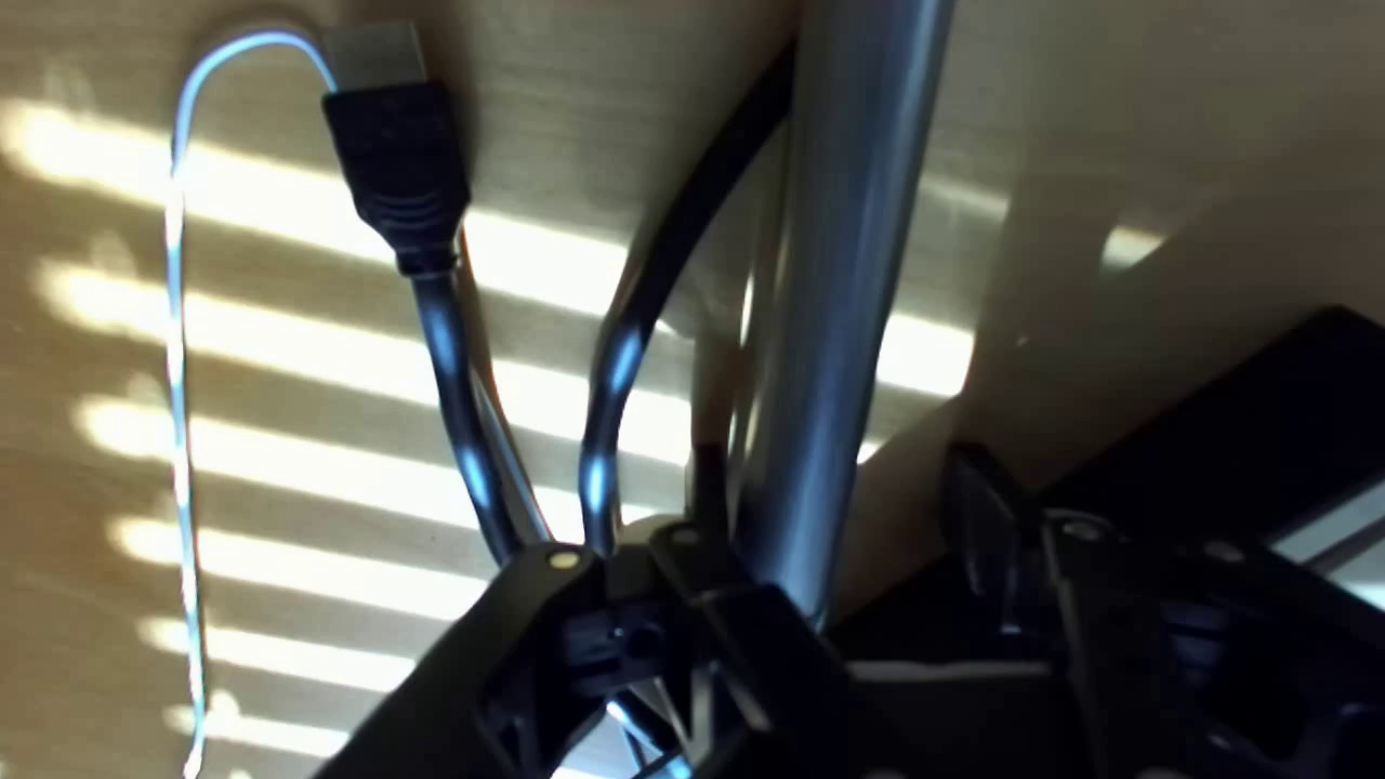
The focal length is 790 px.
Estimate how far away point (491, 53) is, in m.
0.14
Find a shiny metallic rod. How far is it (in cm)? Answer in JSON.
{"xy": [872, 44], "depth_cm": 11.9}
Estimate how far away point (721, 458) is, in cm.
15.6
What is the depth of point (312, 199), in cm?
14.6
